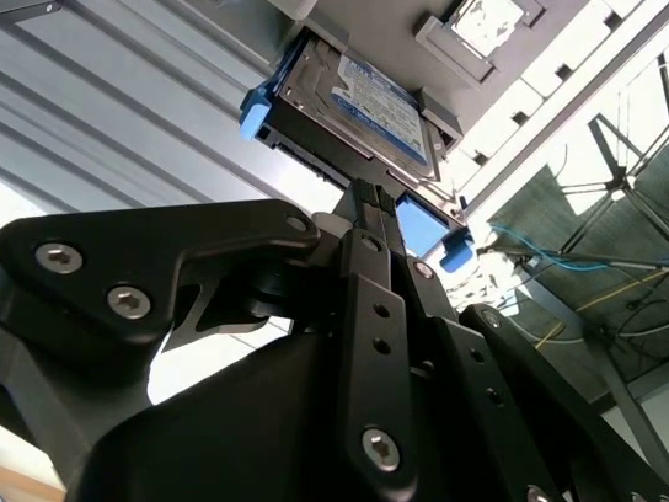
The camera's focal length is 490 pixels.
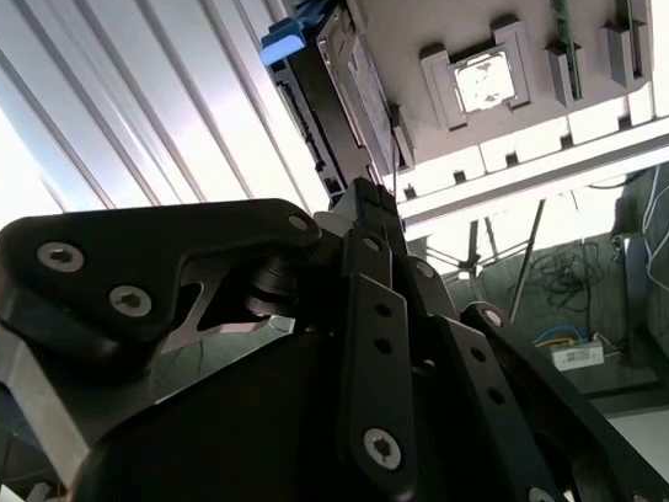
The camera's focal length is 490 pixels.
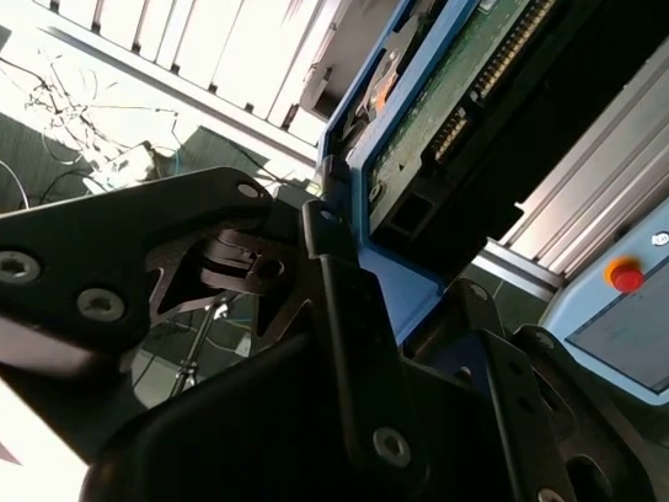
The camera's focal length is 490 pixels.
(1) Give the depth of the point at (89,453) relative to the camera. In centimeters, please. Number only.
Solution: 6.3
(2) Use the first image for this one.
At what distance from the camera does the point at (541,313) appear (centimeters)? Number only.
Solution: 148.8
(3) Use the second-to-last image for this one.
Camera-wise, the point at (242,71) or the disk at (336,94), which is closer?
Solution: disk at (336,94)
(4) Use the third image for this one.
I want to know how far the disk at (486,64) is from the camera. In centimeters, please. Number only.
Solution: 10.8
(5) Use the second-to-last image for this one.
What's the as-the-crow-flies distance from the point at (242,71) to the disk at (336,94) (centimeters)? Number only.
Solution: 17.7
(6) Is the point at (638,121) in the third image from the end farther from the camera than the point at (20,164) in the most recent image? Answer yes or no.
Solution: No
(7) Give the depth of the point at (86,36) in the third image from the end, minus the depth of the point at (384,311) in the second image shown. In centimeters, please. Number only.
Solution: 23.8
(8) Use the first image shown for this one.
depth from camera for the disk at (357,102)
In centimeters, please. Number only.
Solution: 24.2
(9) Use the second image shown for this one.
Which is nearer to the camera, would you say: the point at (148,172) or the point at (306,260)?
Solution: point at (306,260)
